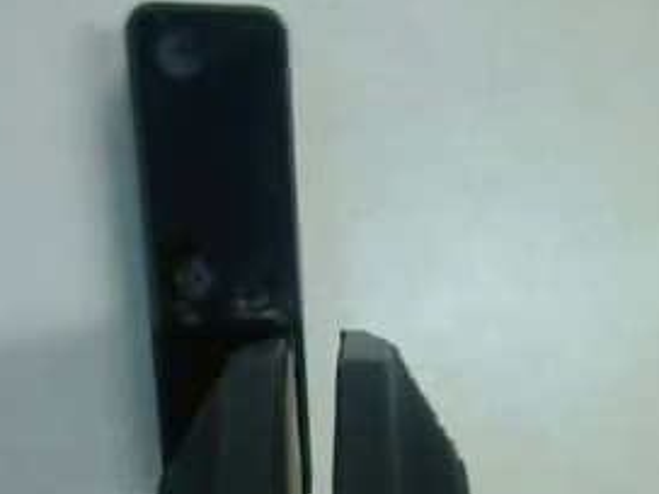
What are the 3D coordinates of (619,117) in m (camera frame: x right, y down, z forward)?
(0.064, -0.028, 0.168)

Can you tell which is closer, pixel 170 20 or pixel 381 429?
pixel 381 429

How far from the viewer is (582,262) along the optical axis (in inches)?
6.46

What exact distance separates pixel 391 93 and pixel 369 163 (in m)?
0.015

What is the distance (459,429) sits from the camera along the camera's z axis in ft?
0.509

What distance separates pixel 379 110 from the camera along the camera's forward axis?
0.503ft

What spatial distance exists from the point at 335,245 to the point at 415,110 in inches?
1.27

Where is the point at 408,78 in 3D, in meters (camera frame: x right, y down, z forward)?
(0.016, -0.033, 0.155)

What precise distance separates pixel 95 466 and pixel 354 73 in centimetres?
9.4

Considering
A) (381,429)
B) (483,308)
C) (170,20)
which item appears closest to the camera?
(381,429)

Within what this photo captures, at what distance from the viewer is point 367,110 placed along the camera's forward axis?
0.153 meters

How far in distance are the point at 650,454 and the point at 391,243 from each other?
0.082 meters

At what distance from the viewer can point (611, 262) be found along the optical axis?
166mm

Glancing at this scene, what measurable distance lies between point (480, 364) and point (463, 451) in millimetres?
20

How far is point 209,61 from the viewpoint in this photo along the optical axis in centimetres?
12.9

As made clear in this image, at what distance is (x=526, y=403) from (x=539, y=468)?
0.016 metres

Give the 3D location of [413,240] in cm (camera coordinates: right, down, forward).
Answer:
(1.8, -0.1, 15.4)

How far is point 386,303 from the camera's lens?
0.498ft

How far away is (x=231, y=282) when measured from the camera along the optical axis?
12.8cm

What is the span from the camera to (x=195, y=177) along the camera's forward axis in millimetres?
128

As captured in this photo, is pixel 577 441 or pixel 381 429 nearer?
pixel 381 429

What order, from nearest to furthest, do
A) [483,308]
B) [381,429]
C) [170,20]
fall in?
[381,429], [170,20], [483,308]

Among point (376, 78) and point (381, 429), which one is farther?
point (376, 78)
